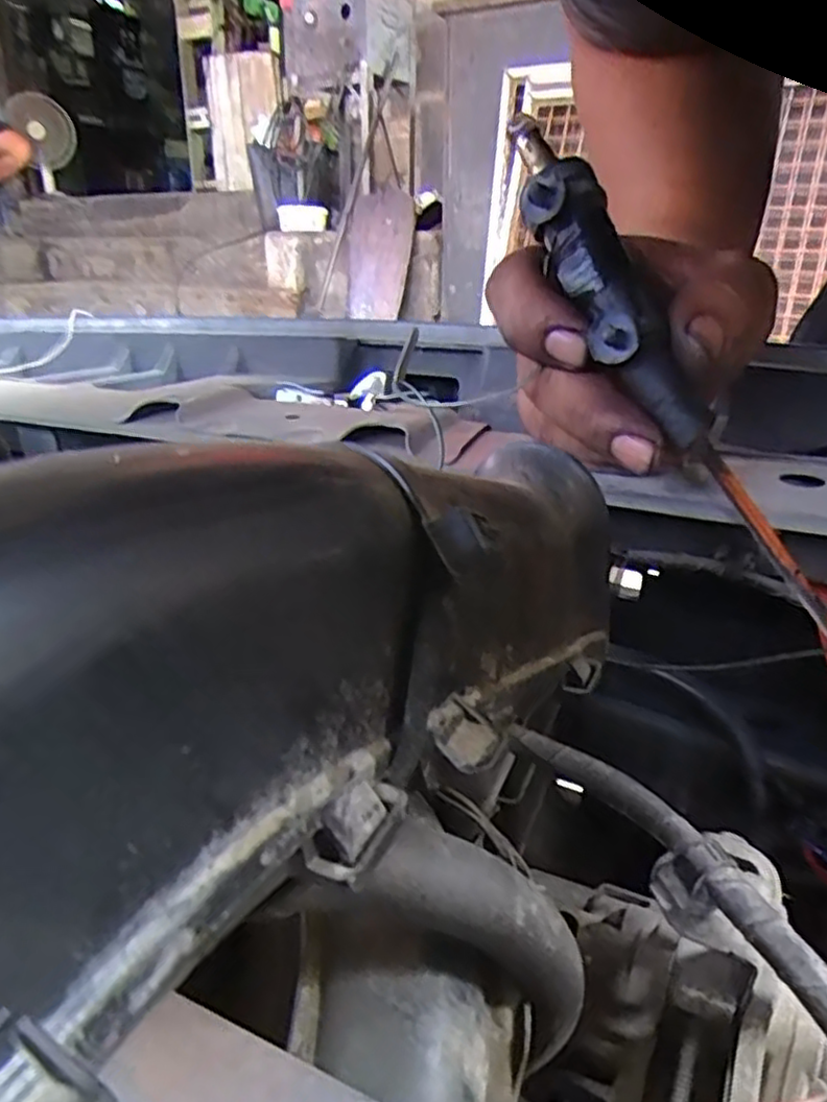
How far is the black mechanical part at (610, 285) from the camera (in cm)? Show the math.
Endpoints: (519, 114), (686, 455)
Physical size ≈ 12.5 cm
Size in the image = √((686 − 519)² + (455 − 114)²) = 380 px
Focal length ≈ 730 px
Depth = focal length × physical size ÷ size in the image = 730 × 12.5 ÷ 380 = 24.0 cm
